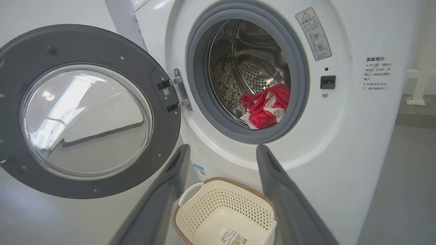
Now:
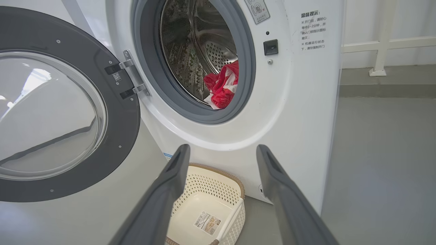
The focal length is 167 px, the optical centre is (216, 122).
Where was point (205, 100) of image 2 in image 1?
[241, 118]
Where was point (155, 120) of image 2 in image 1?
[191, 133]
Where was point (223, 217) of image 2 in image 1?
[251, 238]
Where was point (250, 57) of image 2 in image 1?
[304, 88]
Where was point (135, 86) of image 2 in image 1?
[179, 101]
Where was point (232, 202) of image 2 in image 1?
[263, 225]
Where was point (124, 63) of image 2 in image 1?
[174, 80]
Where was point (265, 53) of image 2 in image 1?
[321, 87]
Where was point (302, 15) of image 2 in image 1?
[368, 59]
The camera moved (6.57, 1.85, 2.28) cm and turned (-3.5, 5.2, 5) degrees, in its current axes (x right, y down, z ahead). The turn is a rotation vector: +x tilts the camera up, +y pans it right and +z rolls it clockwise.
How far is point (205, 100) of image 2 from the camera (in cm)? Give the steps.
Match in image 1: (241, 118)
Lens distortion: small
With the camera's turn undone = (241, 118) rotated by (3.5, -5.2, -5) degrees = (225, 106)
Shift in x = 225 - 205 = 20 px
Pixels from centre = 225 - 216 = 9 px
Depth = (focal length × move right - pixels from centre × move ahead) / shift = (167 × 6.57 - 9 × 2.28) / 20 = (1097.19 - 20.52) / 20 = 1076.67 / 20 = 53.8 cm
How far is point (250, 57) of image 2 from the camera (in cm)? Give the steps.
Match in image 1: (304, 88)
Lens distortion: small
With the camera's turn undone = (304, 88) rotated by (3.5, -5.2, -5) degrees = (283, 72)
Shift in x = 283 - 250 = 33 px
Pixels from centre = 283 - 216 = 67 px
Depth = (focal length × move right - pixels from centre × move ahead) / shift = (167 × 6.57 - 67 × 2.28) / 33 = (1097.19 - 152.76) / 33 = 944.43 / 33 = 28.6 cm
